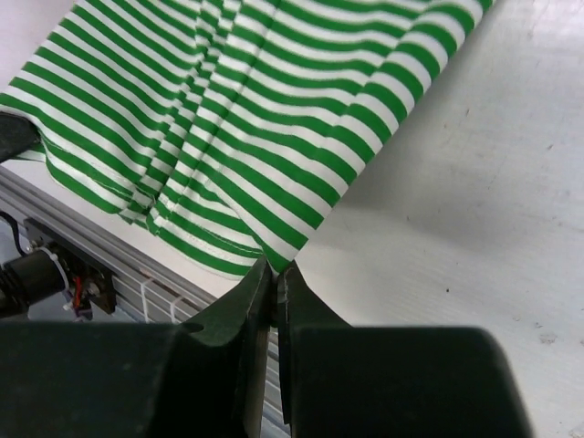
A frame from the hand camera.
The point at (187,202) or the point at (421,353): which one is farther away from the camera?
the point at (187,202)
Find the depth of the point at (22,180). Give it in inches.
approximately 19.0 in
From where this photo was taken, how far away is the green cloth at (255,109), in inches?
approximately 6.2 in
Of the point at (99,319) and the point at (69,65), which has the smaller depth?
the point at (69,65)
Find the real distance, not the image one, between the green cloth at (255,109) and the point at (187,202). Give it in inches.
approximately 2.0 in
